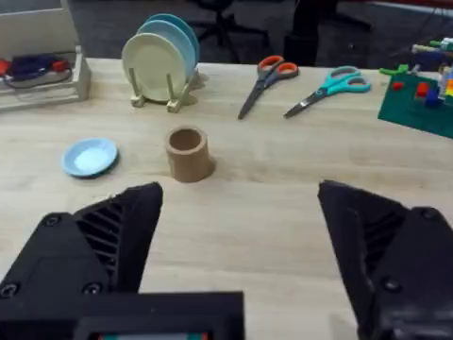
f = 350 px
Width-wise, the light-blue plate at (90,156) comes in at 80mm.
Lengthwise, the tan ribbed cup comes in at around 77mm.
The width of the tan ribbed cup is 54mm.
